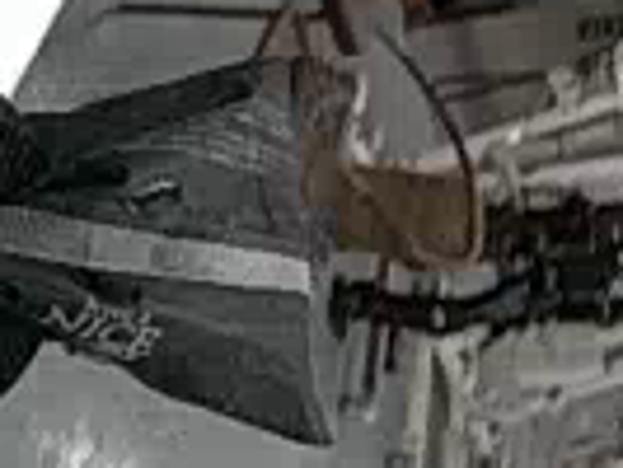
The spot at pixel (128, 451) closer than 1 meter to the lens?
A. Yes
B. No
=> B.
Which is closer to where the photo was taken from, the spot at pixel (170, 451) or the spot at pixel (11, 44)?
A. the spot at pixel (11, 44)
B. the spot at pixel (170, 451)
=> A.
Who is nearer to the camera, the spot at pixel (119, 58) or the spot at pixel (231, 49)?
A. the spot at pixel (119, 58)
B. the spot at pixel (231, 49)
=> A.
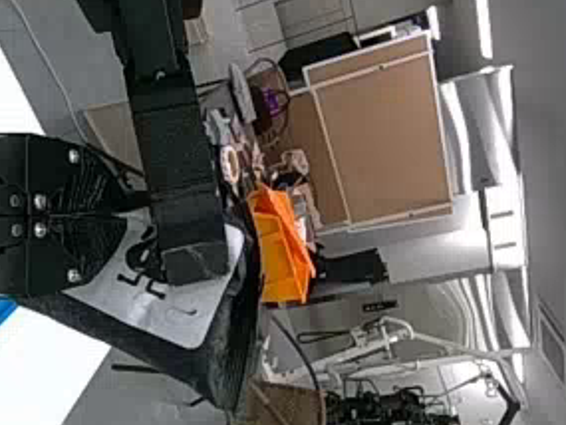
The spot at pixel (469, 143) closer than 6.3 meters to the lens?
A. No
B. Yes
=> B.
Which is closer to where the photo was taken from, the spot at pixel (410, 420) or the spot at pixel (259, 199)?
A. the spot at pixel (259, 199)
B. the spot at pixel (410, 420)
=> A.
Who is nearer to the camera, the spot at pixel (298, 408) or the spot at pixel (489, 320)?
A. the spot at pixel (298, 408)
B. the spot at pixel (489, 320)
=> A.
